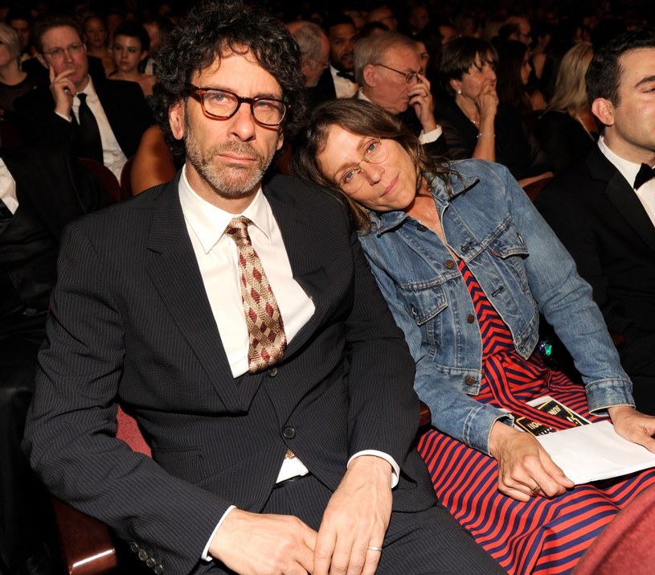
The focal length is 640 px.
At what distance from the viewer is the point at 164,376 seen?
5.24ft

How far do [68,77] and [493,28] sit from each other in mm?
5578

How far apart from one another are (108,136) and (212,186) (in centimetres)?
328

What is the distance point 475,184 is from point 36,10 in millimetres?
11700

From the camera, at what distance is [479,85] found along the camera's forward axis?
4.07m

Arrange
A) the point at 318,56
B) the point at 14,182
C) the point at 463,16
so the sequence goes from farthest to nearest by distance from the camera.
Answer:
1. the point at 463,16
2. the point at 318,56
3. the point at 14,182

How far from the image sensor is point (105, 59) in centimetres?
747

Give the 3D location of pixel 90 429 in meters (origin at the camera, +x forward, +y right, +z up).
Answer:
(1.50, -0.55, -0.33)

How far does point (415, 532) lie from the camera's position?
62.4 inches

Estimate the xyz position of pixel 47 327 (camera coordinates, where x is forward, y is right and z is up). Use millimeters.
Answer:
(1612, -699, -100)

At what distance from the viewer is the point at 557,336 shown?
2219mm

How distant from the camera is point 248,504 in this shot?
60.9 inches

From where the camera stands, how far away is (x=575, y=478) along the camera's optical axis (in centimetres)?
160

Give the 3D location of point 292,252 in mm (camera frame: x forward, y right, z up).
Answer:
(1830, -98, 98)

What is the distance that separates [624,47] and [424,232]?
1124mm

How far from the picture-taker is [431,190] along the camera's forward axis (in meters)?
2.14

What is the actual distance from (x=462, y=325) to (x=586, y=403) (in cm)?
47

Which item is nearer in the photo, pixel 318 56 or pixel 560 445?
pixel 560 445

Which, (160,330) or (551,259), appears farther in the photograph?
(551,259)

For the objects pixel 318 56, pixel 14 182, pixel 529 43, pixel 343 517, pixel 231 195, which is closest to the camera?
pixel 343 517

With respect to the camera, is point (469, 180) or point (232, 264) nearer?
point (232, 264)

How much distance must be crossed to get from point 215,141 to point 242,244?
28cm

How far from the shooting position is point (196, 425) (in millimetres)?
1639
